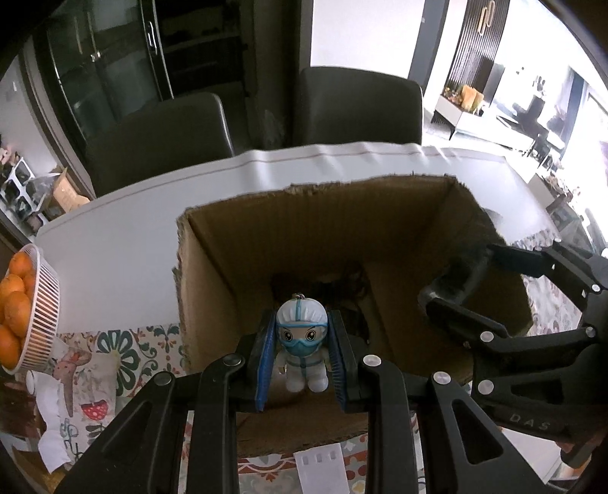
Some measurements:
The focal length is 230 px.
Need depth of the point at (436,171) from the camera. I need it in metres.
Its depth is about 0.412 metres.

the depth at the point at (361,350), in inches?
It's 3.4 inches away.

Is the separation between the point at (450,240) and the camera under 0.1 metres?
Nope.

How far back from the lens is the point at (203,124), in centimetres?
The depth is 37.2 centimetres.

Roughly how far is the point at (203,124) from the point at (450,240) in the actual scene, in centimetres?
I get 45.4 centimetres.

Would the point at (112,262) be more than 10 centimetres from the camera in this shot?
Yep.

